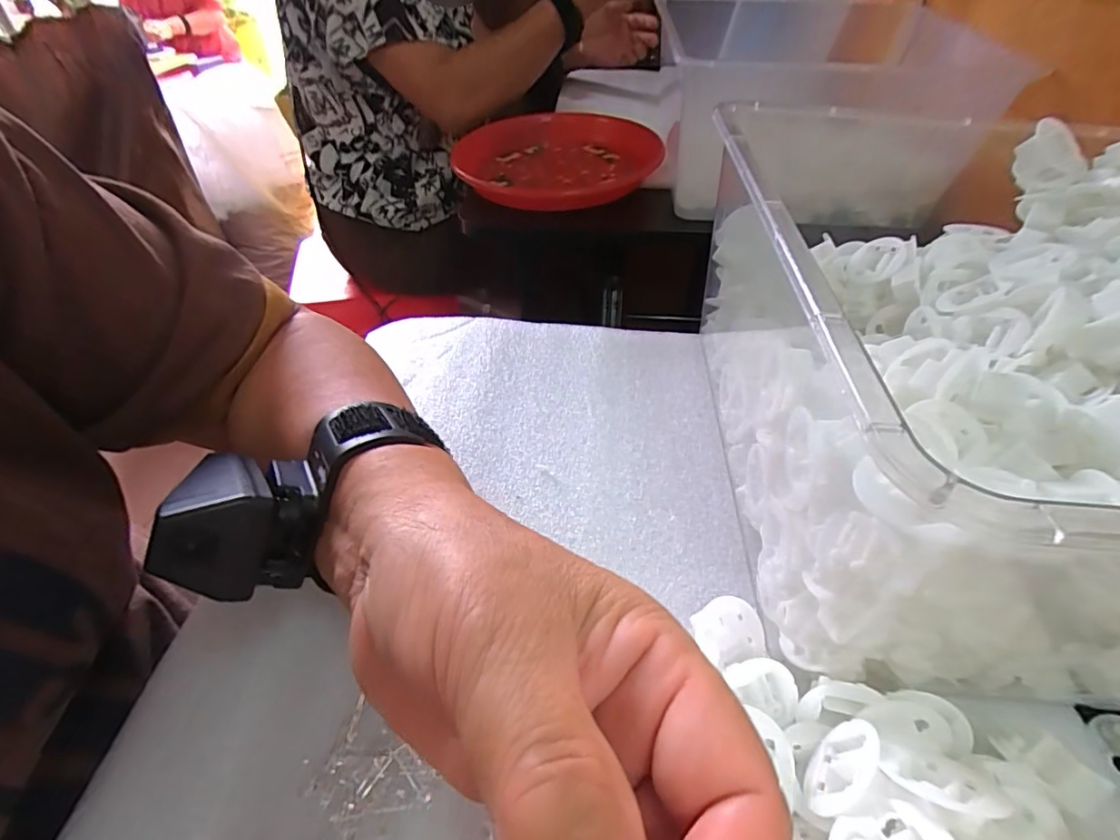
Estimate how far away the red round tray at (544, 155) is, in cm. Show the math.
Opposite edges: (449, 161), (663, 161)
Real size ≈ 25.3 cm
Apparent size = 663 − 449 = 214 px
Focal length ≈ 540 px
Distance = focal length × real size ÷ apparent size = 540 × 25.3 ÷ 214 = 63.8 cm
